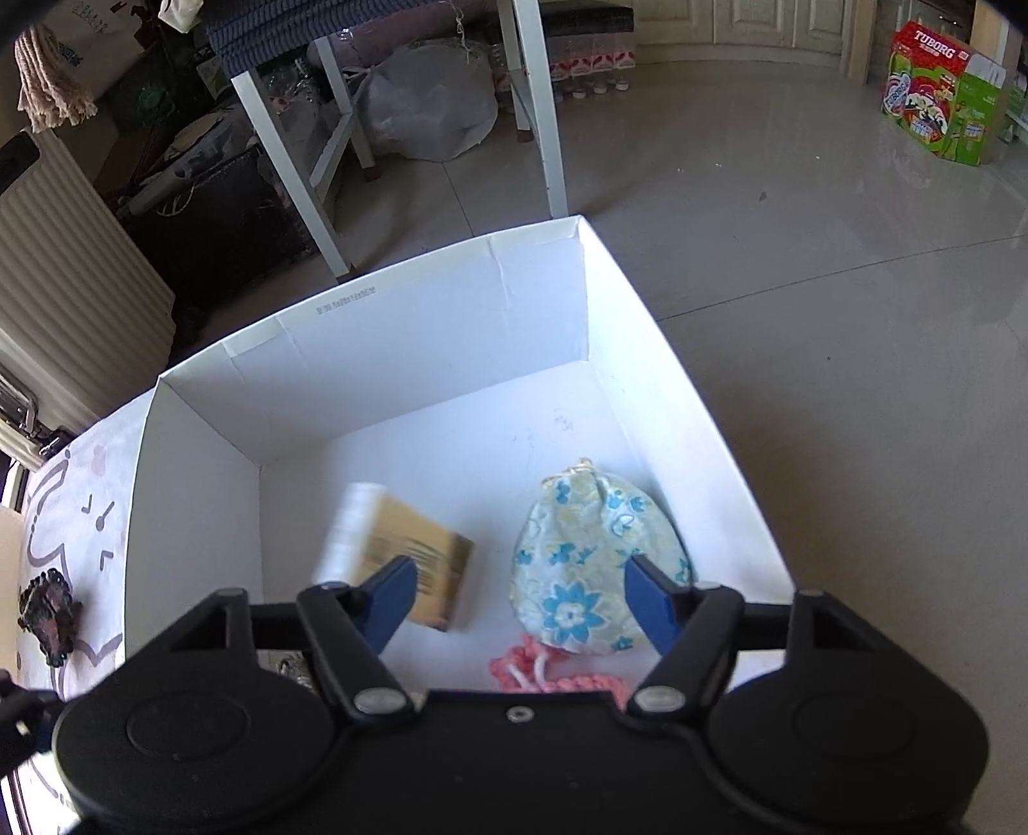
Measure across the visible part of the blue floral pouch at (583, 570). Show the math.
Physical span ≈ 8.9 cm
Opposite edges: (530, 634), (647, 496)
Span in the image = √((647 - 530)² + (634 - 496)²) = 181 px
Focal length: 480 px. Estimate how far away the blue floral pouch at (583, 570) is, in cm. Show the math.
Depth = focal length × physical span / span in the image = 480 × 8.9 / 181 = 23.6 cm
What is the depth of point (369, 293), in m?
0.232
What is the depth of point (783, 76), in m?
0.949
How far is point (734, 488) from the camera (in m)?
0.149
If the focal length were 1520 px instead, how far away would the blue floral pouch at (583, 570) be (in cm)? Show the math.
Depth = focal length × physical span / span in the image = 1520 × 8.9 / 181 = 74.7 cm
